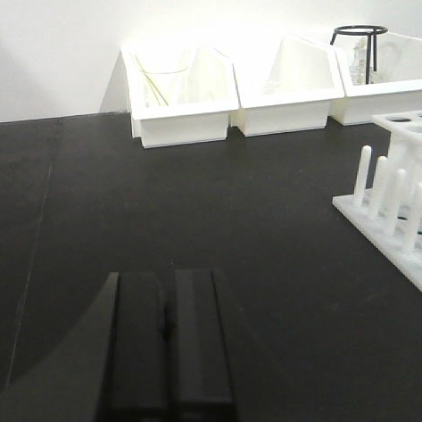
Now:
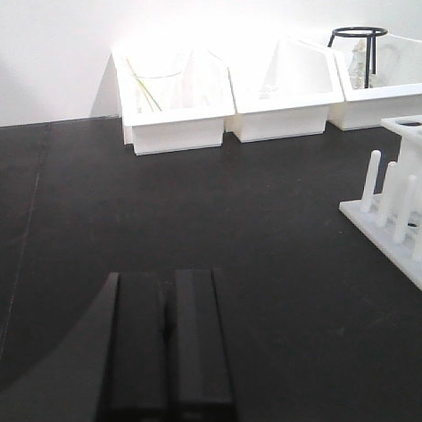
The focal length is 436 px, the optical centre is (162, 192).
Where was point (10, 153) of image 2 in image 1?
[24, 145]
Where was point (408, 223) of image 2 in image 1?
[398, 216]
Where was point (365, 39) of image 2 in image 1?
[366, 37]
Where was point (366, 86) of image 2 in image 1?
[366, 83]
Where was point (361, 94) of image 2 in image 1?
[361, 89]
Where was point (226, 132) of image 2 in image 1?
[230, 126]
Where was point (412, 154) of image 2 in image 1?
[401, 149]
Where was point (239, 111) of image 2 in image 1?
[243, 105]
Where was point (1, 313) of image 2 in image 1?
[19, 291]
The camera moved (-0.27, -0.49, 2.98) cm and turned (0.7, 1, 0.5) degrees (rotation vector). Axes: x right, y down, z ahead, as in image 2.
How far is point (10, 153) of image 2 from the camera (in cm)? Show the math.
In image 1: (24, 145)
Lens distortion: small
Without the rotation = (24, 145) rotated by (-0.7, -1, -0.5) degrees = (15, 151)
Shift in x = 15 - 10 = 5 px, too small to triangulate
Estimated depth ~ 67.4 cm
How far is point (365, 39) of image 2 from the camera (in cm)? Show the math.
In image 1: (366, 37)
Lens distortion: small
Without the rotation = (366, 37) rotated by (-0.7, -1, -0.5) degrees = (355, 42)
Shift in x = 355 - 365 = -10 px
Pixels from centre = 355 - 162 = 193 px
Depth = (focal length * move right - pixels from centre * move ahead) / shift = (436 * (-0.27) - 193 * 2.98) / (-10) = (-117.72 - 575.14) / (-10) = -692.86 / (-10) = 69.3 cm
